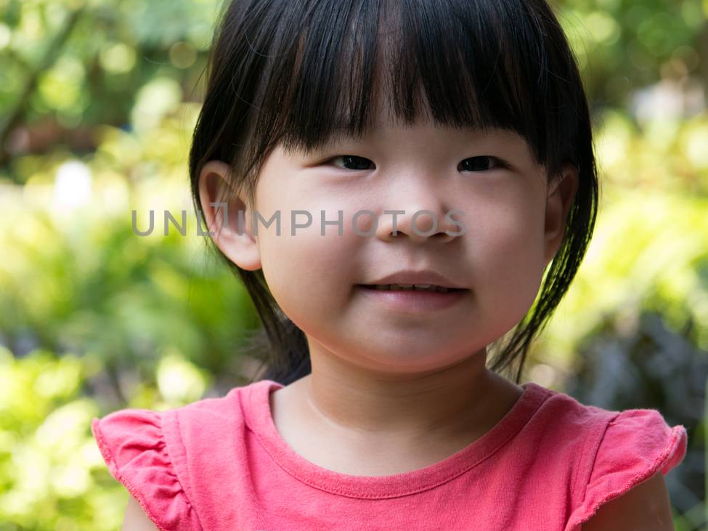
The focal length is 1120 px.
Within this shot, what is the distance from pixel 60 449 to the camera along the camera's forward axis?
12.9ft

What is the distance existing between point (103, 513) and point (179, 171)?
4627 millimetres

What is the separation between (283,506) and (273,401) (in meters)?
0.16

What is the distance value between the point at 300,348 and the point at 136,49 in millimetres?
5075

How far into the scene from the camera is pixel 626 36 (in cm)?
1022

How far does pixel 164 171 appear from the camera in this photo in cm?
811

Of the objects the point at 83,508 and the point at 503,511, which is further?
the point at 83,508

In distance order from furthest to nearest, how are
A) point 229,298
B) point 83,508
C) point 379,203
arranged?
point 229,298 → point 83,508 → point 379,203

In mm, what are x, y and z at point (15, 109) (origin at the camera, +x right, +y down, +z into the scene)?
(-926, -427, 3010)

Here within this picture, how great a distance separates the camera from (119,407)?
4808 millimetres

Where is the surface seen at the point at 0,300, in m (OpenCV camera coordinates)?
(-2.11, 0.21, 6.61)

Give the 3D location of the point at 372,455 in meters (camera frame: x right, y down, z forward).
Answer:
(0.02, 0.19, 1.12)

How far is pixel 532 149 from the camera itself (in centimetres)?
104

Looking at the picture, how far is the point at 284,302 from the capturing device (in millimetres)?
1038

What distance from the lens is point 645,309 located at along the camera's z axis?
4736 mm

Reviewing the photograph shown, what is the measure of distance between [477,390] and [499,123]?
0.95 ft

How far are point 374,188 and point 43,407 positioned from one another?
12.8 ft

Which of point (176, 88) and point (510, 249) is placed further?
point (176, 88)

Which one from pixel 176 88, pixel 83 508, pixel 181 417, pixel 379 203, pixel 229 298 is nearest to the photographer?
pixel 379 203

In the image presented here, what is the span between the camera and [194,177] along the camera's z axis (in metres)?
1.19

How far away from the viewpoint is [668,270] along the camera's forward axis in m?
6.07

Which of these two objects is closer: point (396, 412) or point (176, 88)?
point (396, 412)

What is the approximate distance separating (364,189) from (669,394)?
302 centimetres
